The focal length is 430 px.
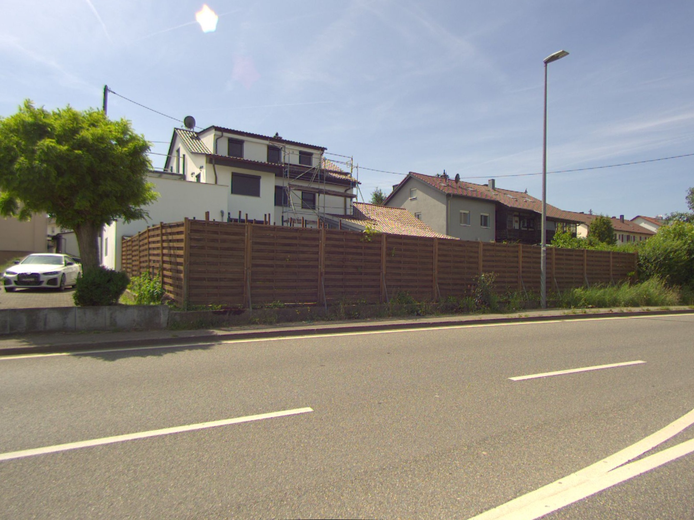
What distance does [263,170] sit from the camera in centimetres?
2470

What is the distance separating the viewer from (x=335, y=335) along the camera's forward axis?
27.7ft

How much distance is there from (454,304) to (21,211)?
433 inches

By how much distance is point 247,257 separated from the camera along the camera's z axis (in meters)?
9.54

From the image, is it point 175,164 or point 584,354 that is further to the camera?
point 175,164

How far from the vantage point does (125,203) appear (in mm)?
9318

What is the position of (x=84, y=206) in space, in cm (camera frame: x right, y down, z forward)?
(-535, -104, 853)

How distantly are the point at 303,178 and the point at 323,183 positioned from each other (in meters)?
1.60

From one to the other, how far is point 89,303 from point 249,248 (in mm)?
3318

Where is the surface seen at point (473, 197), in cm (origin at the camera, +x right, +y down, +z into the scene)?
(1172, -557, 4005)

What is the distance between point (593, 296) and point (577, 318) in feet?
13.5

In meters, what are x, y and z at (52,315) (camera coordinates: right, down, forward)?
(-5.46, 0.99, 7.73)

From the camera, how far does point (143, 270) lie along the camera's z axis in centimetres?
1179

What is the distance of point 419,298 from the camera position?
11991 mm

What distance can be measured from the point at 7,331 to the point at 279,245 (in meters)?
5.37

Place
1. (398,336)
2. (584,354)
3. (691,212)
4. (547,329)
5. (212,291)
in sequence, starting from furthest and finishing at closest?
(691,212) → (547,329) → (212,291) → (398,336) → (584,354)

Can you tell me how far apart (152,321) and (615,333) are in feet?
32.2

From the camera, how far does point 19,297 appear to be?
13065 mm

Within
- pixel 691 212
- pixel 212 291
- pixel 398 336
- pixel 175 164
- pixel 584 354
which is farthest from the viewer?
pixel 175 164

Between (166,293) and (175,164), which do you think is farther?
(175,164)

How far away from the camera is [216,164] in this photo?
76.0 ft

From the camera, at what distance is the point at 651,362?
682 cm

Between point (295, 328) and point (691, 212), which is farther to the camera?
point (691, 212)
